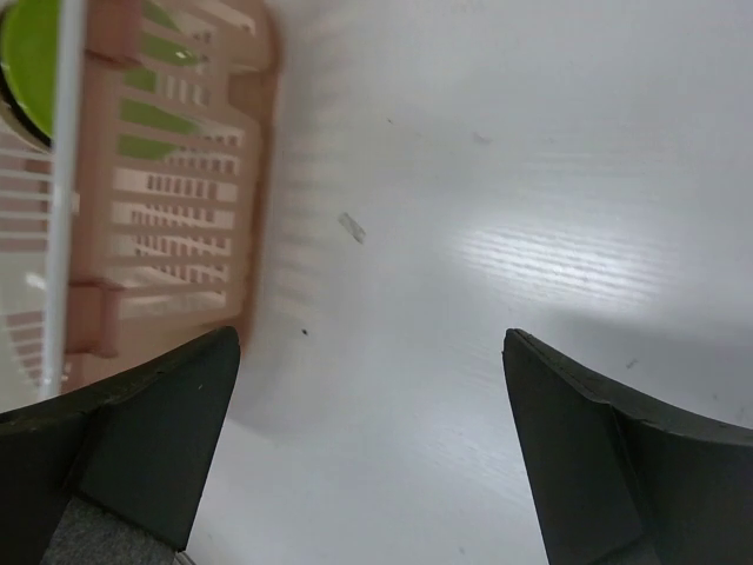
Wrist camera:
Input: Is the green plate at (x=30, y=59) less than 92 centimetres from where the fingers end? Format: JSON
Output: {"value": true}
